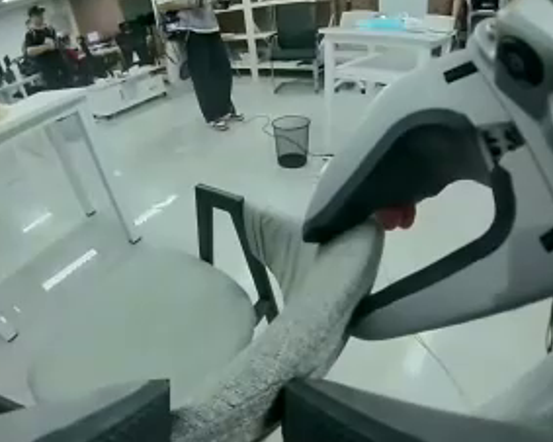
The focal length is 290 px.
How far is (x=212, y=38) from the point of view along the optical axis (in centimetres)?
214.9

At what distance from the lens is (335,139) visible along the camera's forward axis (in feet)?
7.03

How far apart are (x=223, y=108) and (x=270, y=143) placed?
0.71 metres

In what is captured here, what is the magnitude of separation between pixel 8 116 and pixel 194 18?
169.3 cm

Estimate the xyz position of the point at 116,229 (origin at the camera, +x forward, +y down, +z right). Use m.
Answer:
(1.486, 0.046, -0.890)

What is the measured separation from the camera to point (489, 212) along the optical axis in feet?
4.85

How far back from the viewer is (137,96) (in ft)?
11.24

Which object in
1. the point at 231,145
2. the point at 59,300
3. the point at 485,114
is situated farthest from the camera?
the point at 231,145

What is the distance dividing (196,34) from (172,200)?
1423mm

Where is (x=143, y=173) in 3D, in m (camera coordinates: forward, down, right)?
(2.000, -0.362, -0.964)

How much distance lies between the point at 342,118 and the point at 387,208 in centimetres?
255.8

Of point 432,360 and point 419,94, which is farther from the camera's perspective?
point 432,360

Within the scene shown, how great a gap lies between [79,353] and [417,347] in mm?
1029

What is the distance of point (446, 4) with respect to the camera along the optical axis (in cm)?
267.1

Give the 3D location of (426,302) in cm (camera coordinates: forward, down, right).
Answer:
(10.5, 3.0, 5.7)

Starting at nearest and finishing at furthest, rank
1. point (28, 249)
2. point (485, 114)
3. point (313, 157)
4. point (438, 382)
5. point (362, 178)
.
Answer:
1. point (485, 114)
2. point (362, 178)
3. point (438, 382)
4. point (28, 249)
5. point (313, 157)

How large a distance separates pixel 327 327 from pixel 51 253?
175.4 cm

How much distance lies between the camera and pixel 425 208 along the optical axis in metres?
1.52

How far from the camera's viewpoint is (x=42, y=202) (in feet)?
5.88

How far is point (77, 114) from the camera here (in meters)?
0.94

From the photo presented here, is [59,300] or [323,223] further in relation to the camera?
[59,300]

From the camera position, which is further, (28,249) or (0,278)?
(28,249)

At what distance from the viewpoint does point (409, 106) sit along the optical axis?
122mm
